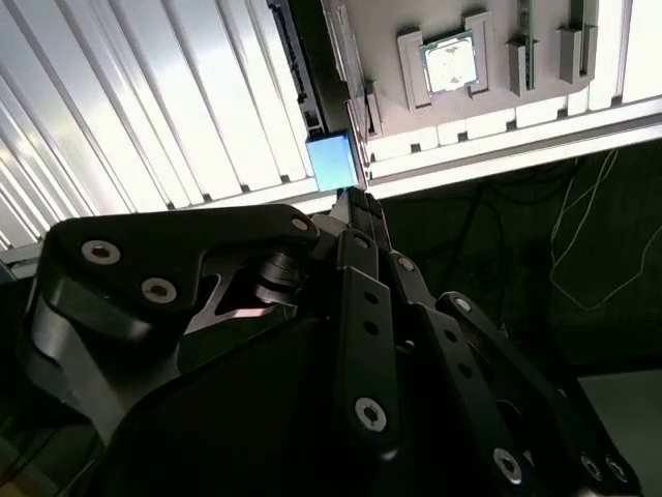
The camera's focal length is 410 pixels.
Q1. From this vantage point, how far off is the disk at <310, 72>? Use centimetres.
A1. 17.8 cm or so.

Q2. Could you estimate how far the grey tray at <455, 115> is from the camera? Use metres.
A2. That's 0.327 m.

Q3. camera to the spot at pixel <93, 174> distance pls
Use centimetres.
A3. 38.5 cm or so.

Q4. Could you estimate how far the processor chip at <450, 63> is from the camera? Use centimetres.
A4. It's 29.6 cm away.

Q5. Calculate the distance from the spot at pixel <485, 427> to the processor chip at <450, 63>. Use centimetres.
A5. Close to 28.5 cm.

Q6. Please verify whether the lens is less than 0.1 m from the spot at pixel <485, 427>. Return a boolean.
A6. true

